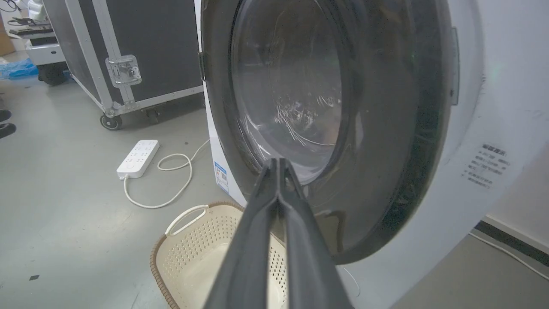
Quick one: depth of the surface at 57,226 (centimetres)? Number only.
64.4
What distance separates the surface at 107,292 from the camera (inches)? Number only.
20.0
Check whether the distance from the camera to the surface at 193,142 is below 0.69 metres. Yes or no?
No
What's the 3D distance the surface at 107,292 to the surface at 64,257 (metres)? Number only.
0.197
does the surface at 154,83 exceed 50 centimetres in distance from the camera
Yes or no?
Yes
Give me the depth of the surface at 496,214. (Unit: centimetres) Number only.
64.7
